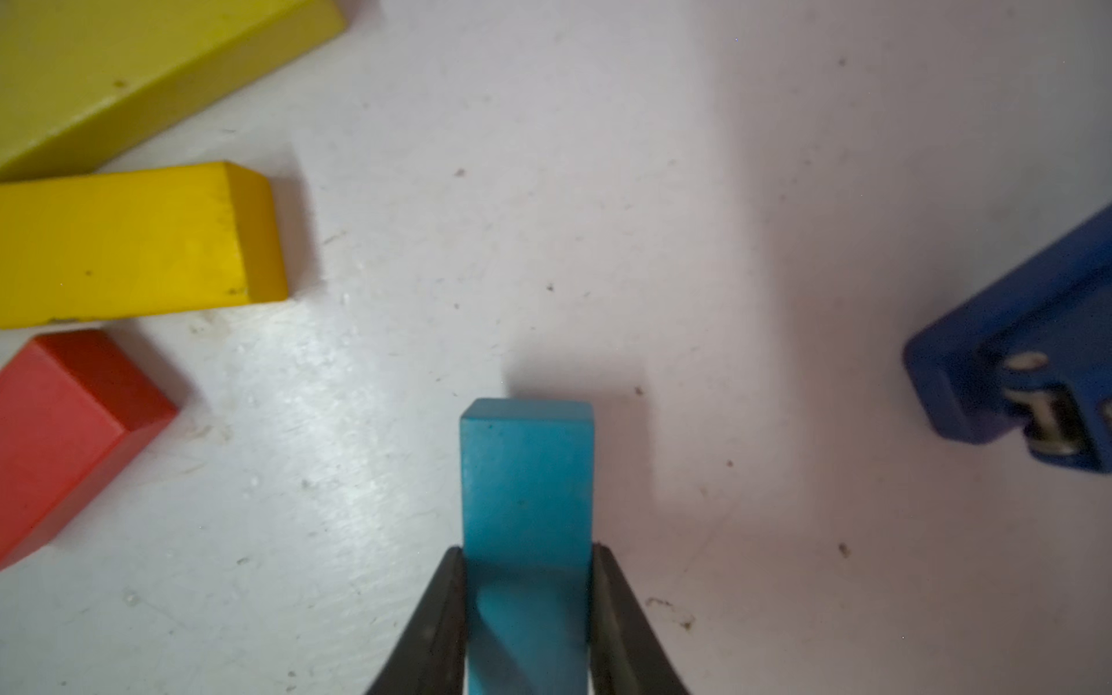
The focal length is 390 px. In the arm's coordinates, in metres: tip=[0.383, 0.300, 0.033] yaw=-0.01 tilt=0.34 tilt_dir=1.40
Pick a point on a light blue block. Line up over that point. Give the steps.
Light blue block: at (526, 481)
Where the gripper would land: (544, 569)
Offset right in the image ≈ -0.004 m
Offset up in the image ≈ 0.024 m
Image right, in the arm's axes = (cos(yaw), sin(yaw)) = (cos(-0.01), sin(-0.01)) = (1.000, -0.010)
Image up, in the arm's axes = (-sin(yaw), cos(yaw)) = (0.010, 1.000)
Move = offset right * image right + offset up * image up = -0.004 * (1.000, -0.010) + 0.024 * (0.010, 1.000) = (-0.004, 0.024) m
Target = tip + move = (0.383, 0.300) + (-0.004, 0.024) = (0.379, 0.324) m
Length of the move = sqrt((-0.004)^2 + 0.024^2) = 0.024 m
Lined up before moving (within 0.02 m)? 0.024 >= 0.02, so no
